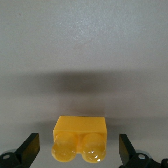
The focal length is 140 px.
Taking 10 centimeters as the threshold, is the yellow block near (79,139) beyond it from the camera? yes
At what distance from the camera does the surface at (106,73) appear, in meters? Around 0.173 meters.
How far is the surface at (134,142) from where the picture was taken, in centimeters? Approximately 19.4 centimeters.
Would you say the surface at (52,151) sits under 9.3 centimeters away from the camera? no
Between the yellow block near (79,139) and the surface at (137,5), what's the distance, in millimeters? About 167 millimeters apart.
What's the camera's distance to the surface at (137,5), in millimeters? Roughly 154 millimeters from the viewpoint.
